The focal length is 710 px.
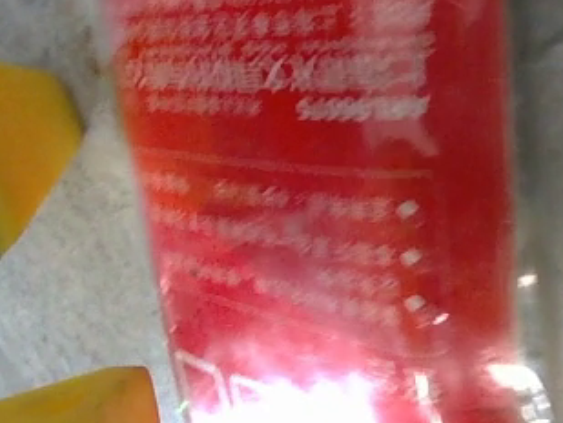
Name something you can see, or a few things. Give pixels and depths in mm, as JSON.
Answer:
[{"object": "pack", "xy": [314, 146], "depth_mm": 98}]

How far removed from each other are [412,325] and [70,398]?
4.4 centimetres

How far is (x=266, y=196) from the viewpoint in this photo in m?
0.11

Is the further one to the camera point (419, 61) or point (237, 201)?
point (237, 201)

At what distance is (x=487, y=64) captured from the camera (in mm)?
84

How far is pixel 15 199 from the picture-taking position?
0.421 ft

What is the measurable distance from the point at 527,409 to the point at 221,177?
57 millimetres

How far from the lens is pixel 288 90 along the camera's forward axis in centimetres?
9.8

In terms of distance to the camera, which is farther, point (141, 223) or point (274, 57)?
point (141, 223)

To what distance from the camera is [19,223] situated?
0.418 ft

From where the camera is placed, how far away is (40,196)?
13.4 cm

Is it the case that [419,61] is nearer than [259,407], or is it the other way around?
[419,61]

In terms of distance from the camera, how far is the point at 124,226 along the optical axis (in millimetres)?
155

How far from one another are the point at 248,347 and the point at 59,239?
0.07m

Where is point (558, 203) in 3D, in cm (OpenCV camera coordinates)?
(3.7, -0.1, 9.2)

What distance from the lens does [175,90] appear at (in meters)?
0.11

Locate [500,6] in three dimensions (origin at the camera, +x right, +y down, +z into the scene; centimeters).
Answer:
(2.6, -2.5, 8.2)
